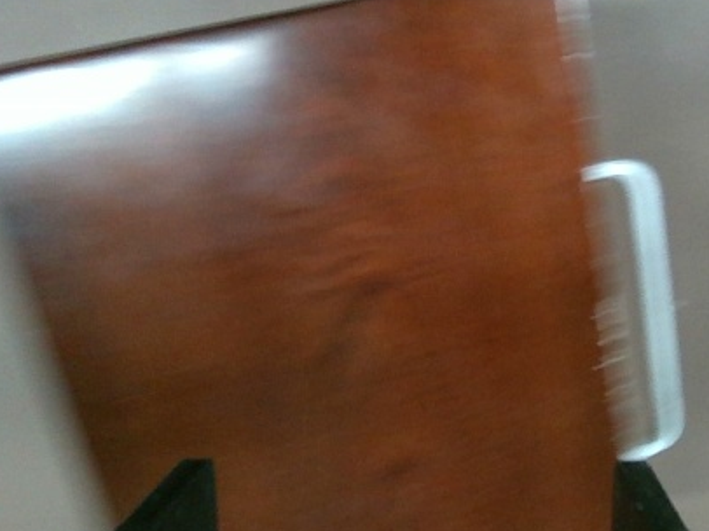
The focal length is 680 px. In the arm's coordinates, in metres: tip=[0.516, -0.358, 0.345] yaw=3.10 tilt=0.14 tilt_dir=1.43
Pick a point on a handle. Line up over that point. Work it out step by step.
Handle: at (647, 399)
Where the gripper would land: (435, 316)
Offset right in the picture: about 0.155 m
Offset up in the picture: about -0.149 m
Picture right, in the arm's axes = (cos(yaw), sin(yaw)) = (cos(3.10), sin(3.10)) = (-0.999, 0.042)
Picture up, in the arm's axes = (-sin(yaw), cos(yaw)) = (-0.042, -0.999)
Move = offset right * picture right + offset up * picture up = 0.155 * (-0.999, 0.042) + (-0.149) * (-0.042, -0.999) = (-0.149, 0.155) m
Goal = tip + move = (0.516, -0.358) + (-0.149, 0.155) = (0.367, -0.203) m
Length of the move = sqrt((-0.149)^2 + 0.155^2) = 0.215 m
Lined up before the move (within 0.02 m)? 0.215 >= 0.02, so no
